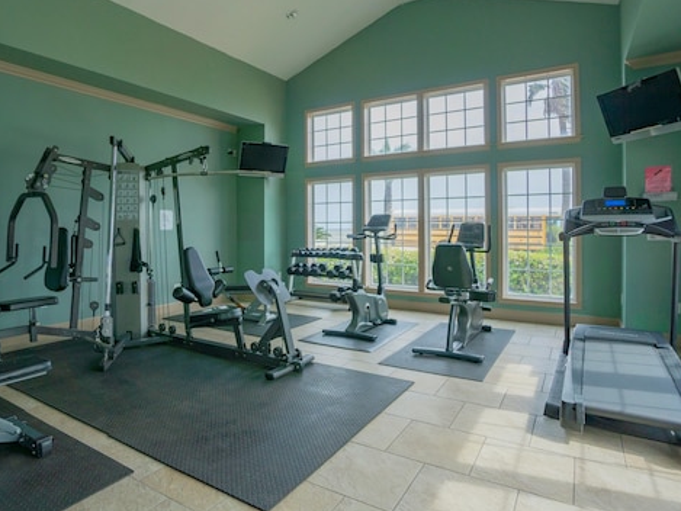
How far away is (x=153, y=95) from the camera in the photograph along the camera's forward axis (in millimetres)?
5575

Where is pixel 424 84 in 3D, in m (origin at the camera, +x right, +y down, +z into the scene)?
(1.30, -2.66, 6.56)

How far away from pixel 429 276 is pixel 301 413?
4.07 meters

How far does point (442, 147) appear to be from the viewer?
6.50 metres

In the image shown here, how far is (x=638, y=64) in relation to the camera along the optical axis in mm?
4674

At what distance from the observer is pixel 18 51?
4116mm

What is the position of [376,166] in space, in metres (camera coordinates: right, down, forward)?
(0.59, -1.49, 7.01)

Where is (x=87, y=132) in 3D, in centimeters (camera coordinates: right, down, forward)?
(-326, -158, 525)

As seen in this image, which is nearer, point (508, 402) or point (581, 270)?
point (508, 402)

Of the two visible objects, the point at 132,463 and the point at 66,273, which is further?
the point at 66,273

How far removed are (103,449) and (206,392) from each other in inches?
36.2

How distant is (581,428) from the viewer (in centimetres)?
259

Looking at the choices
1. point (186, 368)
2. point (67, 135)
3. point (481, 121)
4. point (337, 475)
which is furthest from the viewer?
point (481, 121)

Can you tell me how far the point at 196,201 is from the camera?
678 cm

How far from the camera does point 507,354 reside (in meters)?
4.32

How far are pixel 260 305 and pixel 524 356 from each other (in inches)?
144

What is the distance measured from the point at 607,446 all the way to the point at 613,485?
1.47 ft

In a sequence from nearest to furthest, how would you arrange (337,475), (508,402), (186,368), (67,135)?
(337,475) → (508,402) → (186,368) → (67,135)

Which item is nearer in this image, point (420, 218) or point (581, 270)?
point (581, 270)

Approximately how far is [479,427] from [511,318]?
356cm

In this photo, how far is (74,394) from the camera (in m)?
3.22

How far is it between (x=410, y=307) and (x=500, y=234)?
1732mm

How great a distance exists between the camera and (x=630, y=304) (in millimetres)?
4743
